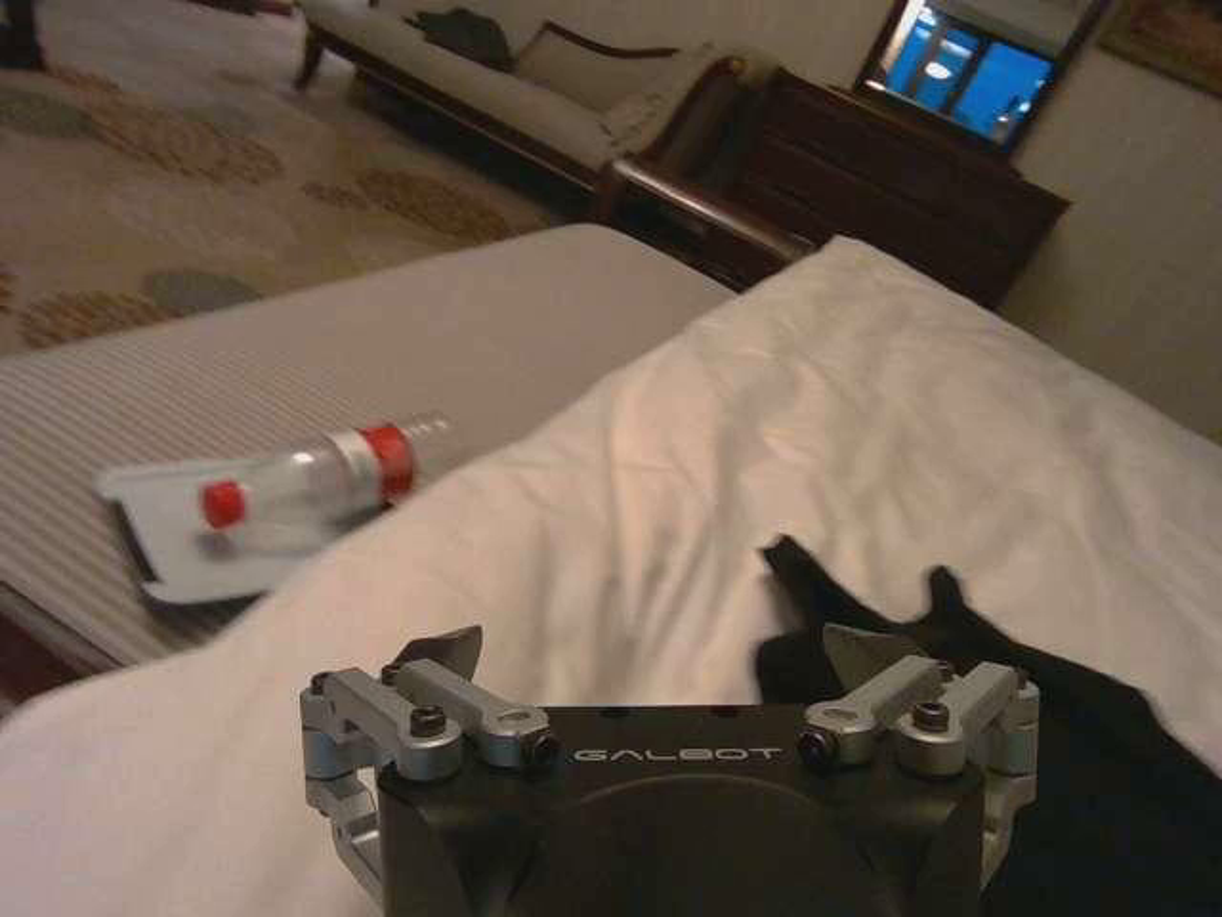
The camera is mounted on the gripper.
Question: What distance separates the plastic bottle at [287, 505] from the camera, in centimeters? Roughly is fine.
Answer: 54

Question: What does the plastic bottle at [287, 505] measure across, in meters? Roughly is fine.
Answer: 0.06

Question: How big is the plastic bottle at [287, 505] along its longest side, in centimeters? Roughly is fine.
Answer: 19

